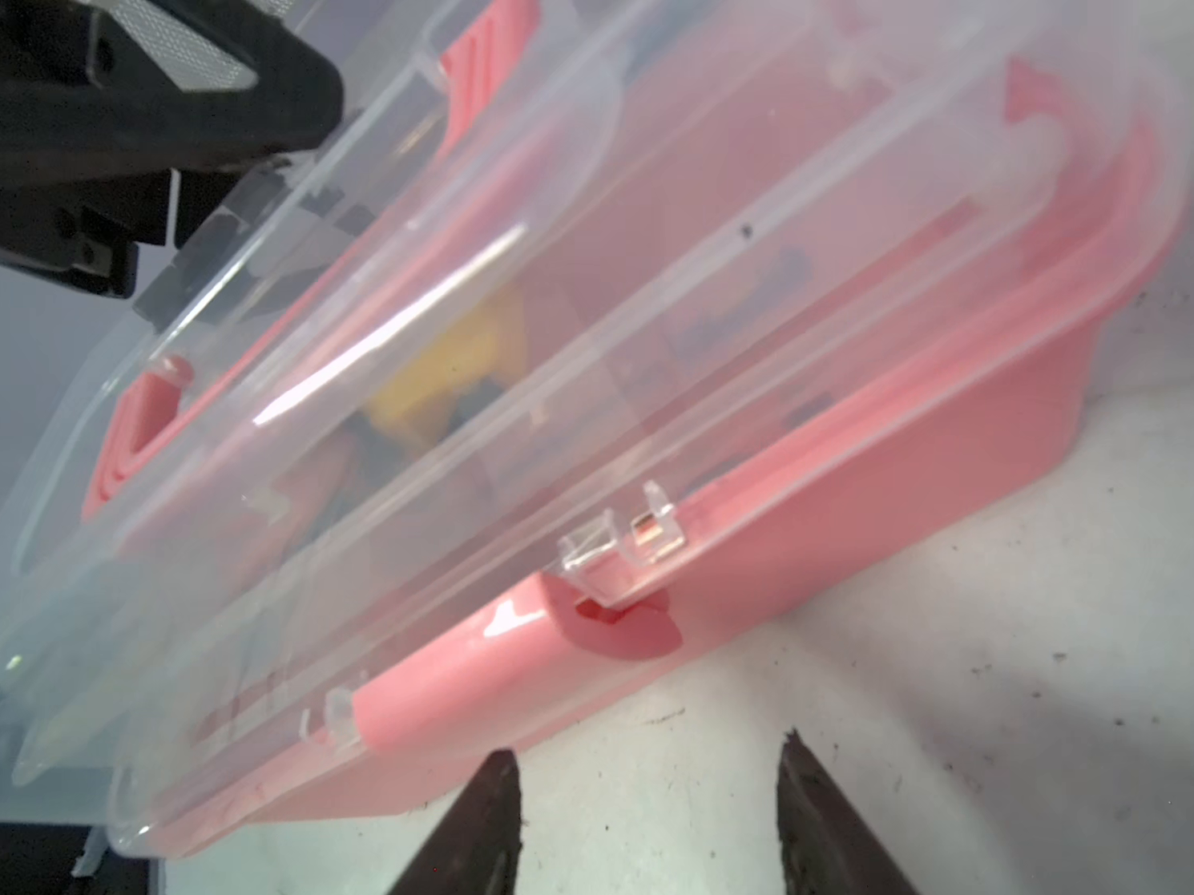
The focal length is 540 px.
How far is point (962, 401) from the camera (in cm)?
8.2
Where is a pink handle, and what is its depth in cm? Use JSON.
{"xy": [536, 652], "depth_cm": 8.6}
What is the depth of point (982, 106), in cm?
6.5
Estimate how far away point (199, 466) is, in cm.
8.7
